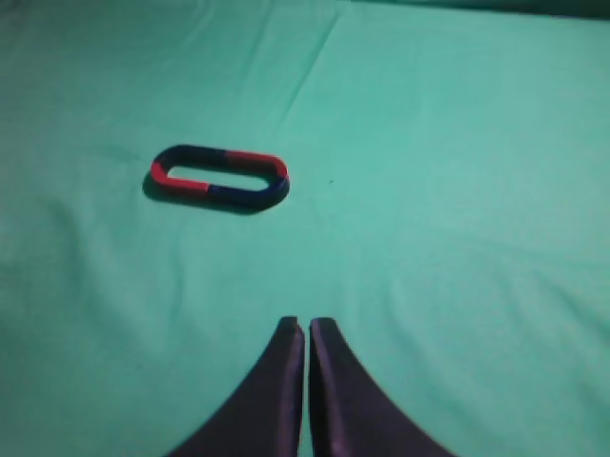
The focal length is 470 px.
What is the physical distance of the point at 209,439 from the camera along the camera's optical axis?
0.07 meters

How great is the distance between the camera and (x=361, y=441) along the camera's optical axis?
66mm

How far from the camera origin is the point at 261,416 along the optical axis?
7.2 centimetres

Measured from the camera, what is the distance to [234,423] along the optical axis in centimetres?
7.0

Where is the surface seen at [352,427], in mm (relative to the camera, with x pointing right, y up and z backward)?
(7, -32, -70)

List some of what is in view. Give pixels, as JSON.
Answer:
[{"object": "magnet", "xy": [255, 194]}]

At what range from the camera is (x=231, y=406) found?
0.07 meters

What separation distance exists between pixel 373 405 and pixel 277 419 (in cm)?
1.6

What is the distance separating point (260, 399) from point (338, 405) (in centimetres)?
1.3

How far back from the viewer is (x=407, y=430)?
69mm

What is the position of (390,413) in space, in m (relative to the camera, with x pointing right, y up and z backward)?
(0.013, -0.032, -0.075)

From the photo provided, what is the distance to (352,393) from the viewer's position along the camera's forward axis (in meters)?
0.08

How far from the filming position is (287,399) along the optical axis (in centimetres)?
7.8
